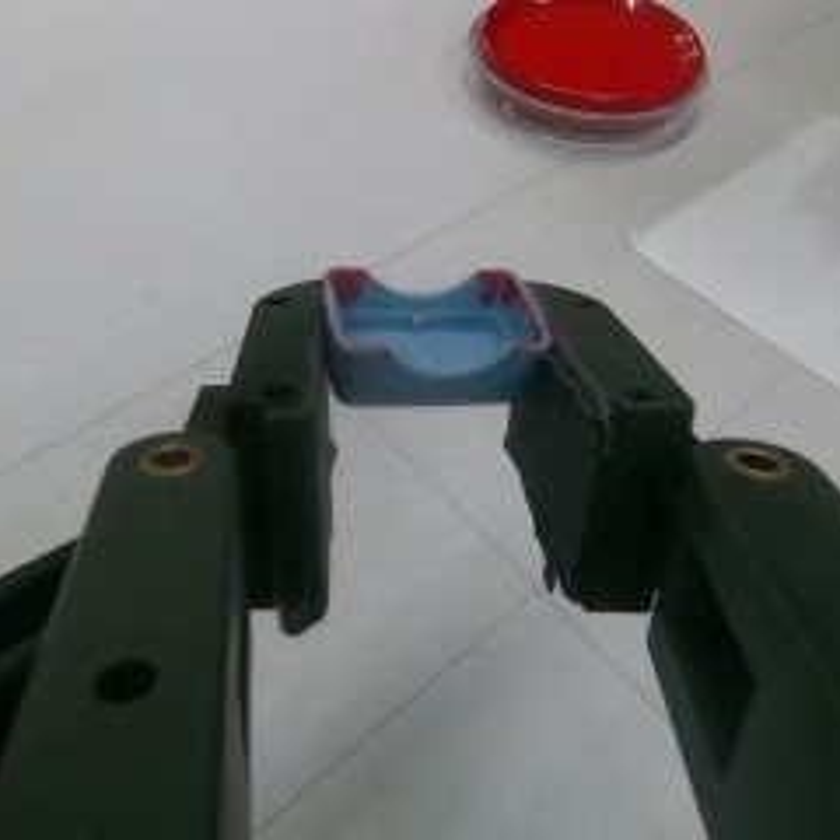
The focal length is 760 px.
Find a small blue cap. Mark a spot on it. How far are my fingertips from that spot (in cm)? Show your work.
Where the fingertips would meet: pixel (404, 387), depth: about 10.8 cm
Small blue cap: pixel (435, 334), depth: about 8.4 cm
Ahead = object depth - fingertip depth = 8.4 - 10.8 = -2.4 cm
Right of the fingertips: about 0.2 cm
Down from the fingertips: about -0.5 cm
Distance = sqrt(ahead^2 + right^2 + down^2) = sqrt((-2.4)^2 + 0.2^2 + (-0.5)^2) = 2.5 cm
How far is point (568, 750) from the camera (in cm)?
13.7
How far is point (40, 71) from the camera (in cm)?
25.7
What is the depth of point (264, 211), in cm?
22.0
